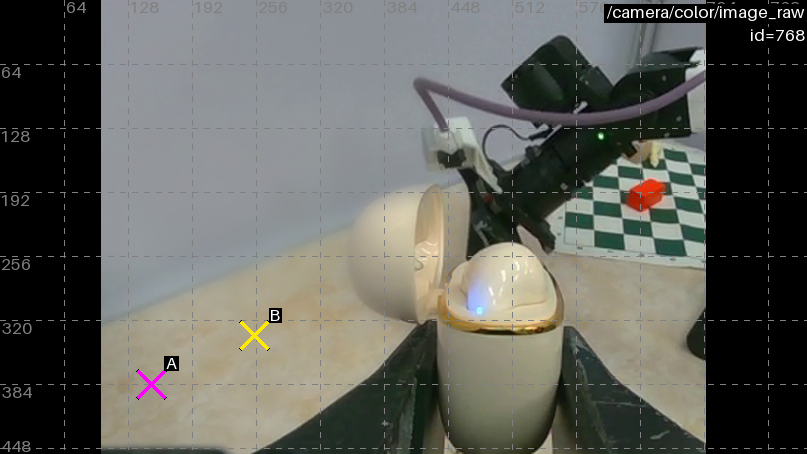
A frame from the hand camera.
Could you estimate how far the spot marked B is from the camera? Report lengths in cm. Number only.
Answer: 63.5
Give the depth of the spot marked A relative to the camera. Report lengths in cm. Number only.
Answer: 58.8
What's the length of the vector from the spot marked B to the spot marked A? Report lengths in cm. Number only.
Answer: 9.7
